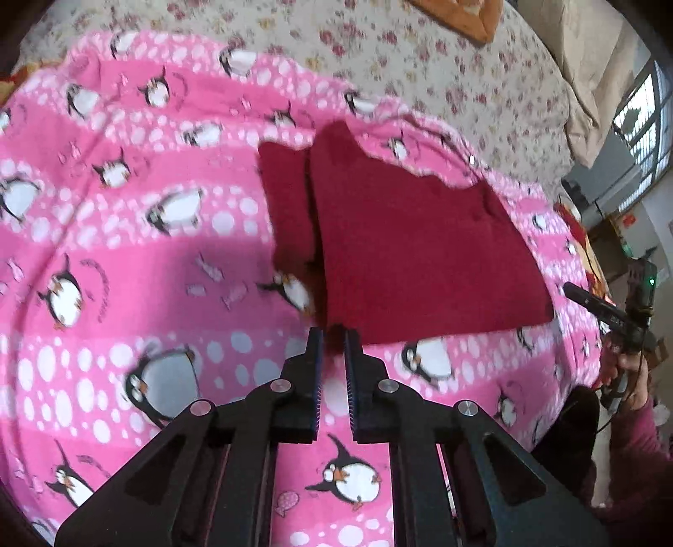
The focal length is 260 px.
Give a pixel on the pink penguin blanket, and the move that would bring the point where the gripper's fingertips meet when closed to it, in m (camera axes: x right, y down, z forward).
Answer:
(125, 261), offset (-0.152, -0.046, 0.016)

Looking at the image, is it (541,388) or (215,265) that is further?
(541,388)

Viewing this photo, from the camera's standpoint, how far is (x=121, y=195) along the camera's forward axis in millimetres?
175

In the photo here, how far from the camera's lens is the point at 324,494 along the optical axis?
0.12 metres

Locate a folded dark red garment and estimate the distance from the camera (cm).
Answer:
(420, 252), 20.9 cm

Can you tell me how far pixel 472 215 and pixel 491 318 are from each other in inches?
5.97

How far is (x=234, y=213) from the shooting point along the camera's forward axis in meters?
0.20

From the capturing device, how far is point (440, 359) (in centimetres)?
19.9

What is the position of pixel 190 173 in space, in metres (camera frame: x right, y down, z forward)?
(-0.137, -0.099, 0.209)

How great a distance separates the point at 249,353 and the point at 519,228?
2.073 feet

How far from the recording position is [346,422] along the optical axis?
0.15 meters

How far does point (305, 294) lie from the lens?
187 mm

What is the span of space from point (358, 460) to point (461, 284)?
172 millimetres

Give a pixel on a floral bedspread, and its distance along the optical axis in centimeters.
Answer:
[420,63], 32.8 centimeters

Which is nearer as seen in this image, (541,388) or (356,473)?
(356,473)

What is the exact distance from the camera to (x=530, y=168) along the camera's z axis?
1.800 feet

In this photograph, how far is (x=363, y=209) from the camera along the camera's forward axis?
209 mm

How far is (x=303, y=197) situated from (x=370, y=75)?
0.29m

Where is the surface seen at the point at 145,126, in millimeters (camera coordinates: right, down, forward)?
(-221, -176, 207)

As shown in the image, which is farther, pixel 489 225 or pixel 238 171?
pixel 489 225
